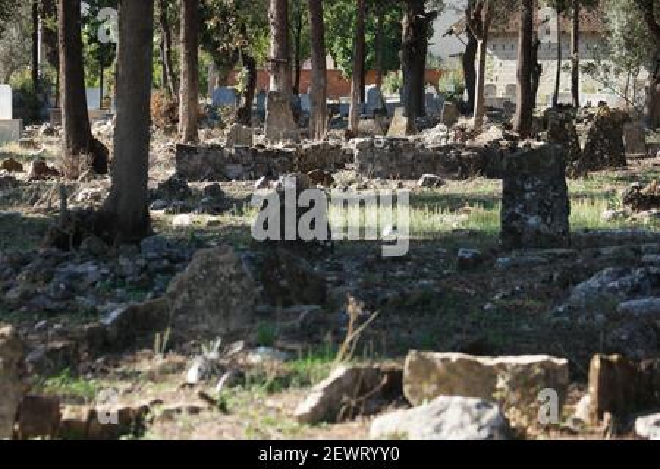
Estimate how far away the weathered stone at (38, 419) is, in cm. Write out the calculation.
Opposite edges: (17, 416), (60, 416)
Physical span ≈ 22.2 cm
Span in pixels = 60 - 17 = 43 px
Focal length ≈ 1780 px
Depth = focal length * physical span / span in pixels = 1780 * 22.2 / 43 = 919.0 cm
